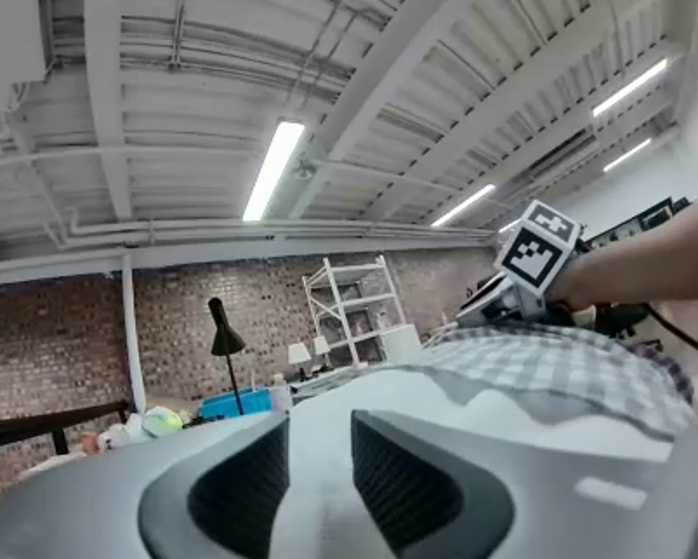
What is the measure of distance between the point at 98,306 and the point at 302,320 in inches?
93.31

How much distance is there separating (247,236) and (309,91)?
6.477ft

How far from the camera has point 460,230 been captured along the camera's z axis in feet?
16.551

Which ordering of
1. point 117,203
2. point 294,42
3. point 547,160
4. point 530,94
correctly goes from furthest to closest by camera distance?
point 547,160, point 530,94, point 117,203, point 294,42

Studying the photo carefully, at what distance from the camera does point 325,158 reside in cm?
232.0

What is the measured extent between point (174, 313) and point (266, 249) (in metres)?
1.418

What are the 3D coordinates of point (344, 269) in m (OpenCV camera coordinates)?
(-0.050, -0.116, 3.159)

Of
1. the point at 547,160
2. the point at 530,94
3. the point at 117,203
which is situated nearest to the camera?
the point at 117,203

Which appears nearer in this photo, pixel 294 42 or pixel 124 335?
pixel 294 42

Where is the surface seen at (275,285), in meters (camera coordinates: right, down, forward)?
(-0.935, 0.076, 3.246)

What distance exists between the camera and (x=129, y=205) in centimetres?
191.4

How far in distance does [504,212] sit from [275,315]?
506.4 cm

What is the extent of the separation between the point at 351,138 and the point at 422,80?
93.3 centimetres

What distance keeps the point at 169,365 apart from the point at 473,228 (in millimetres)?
5716

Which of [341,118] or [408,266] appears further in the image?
[408,266]

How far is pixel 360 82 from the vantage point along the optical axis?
183.8 centimetres

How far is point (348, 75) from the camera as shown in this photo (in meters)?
1.886

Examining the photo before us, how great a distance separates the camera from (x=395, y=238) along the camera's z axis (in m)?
4.756

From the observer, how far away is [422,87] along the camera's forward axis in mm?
2205

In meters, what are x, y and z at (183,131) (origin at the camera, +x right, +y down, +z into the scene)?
(-1.362, -1.266, 1.780)

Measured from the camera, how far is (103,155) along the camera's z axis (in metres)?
1.350

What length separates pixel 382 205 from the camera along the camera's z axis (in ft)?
12.883

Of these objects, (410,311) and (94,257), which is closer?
(94,257)
